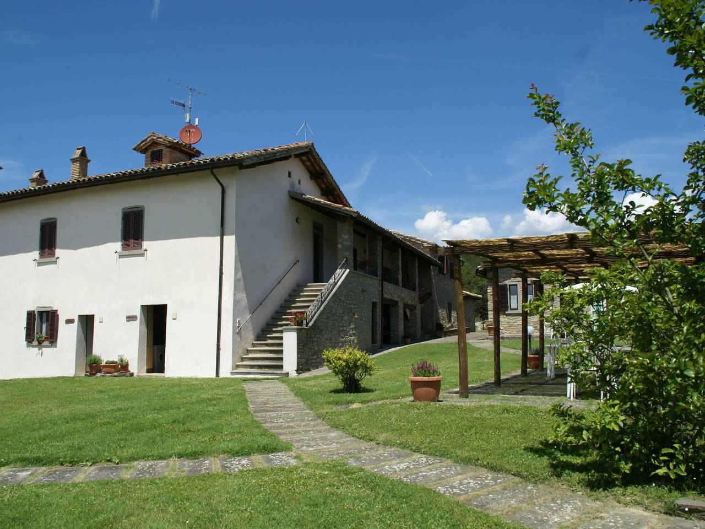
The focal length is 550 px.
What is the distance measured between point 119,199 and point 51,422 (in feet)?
34.1

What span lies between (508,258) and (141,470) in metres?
7.56

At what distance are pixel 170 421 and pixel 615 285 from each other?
236 inches

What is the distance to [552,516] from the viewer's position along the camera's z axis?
396 centimetres

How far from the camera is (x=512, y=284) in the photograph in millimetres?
28047

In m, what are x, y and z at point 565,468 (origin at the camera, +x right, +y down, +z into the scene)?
(1.94, 1.86, 4.97)

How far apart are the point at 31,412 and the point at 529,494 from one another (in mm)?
8301

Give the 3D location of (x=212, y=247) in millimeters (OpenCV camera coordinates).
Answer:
(-3919, -471, 15336)

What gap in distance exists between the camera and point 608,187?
4.81 m

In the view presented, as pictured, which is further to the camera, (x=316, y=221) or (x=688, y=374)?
(x=316, y=221)

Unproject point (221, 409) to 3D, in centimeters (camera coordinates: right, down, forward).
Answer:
(-210, 231, 872)

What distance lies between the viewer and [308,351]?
15.0 meters

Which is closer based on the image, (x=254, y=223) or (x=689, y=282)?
(x=689, y=282)

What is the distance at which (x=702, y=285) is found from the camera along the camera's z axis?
426 cm

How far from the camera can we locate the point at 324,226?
70.5 ft

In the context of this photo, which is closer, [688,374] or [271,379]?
[688,374]

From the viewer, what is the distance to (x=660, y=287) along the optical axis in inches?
176

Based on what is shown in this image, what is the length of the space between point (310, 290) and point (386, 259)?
7.21 metres

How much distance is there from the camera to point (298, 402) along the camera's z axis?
9617 millimetres

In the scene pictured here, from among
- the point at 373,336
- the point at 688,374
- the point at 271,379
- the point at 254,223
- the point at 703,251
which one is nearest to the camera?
the point at 688,374

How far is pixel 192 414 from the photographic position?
8172mm

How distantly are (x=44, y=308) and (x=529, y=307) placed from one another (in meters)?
17.1

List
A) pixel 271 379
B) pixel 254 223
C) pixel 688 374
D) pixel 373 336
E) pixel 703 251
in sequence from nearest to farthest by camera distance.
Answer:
pixel 688 374, pixel 703 251, pixel 271 379, pixel 254 223, pixel 373 336
